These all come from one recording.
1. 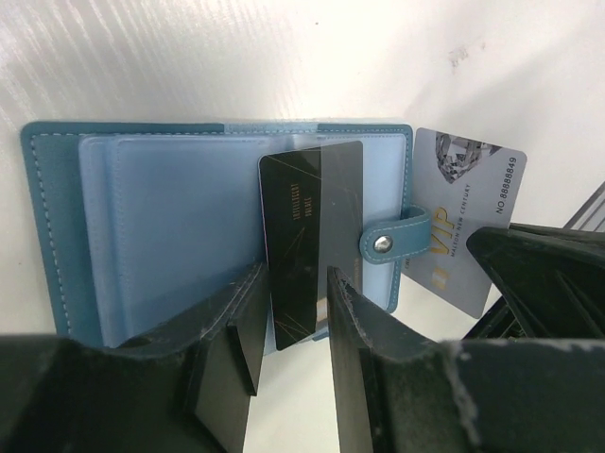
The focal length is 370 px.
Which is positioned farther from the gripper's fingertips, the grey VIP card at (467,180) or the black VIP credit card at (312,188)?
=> grey VIP card
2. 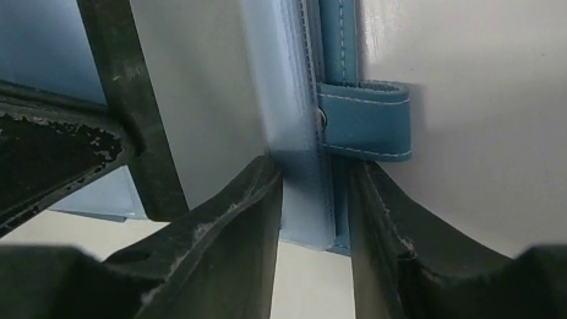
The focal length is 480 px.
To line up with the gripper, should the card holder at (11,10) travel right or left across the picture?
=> right
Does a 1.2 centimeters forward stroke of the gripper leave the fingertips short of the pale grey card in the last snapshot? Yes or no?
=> Yes
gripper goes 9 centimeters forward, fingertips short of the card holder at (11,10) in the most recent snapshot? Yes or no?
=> No
